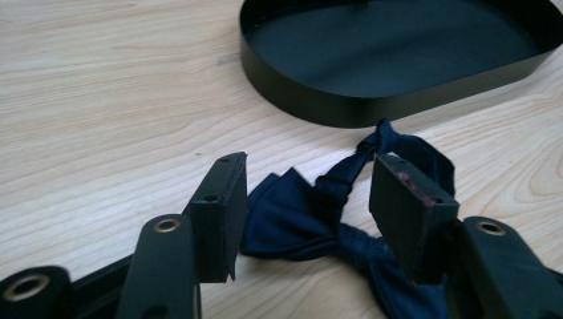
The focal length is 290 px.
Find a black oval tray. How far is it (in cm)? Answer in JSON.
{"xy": [372, 112], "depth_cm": 18.6}
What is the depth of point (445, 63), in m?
0.247
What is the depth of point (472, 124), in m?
0.214
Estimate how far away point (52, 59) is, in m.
0.208
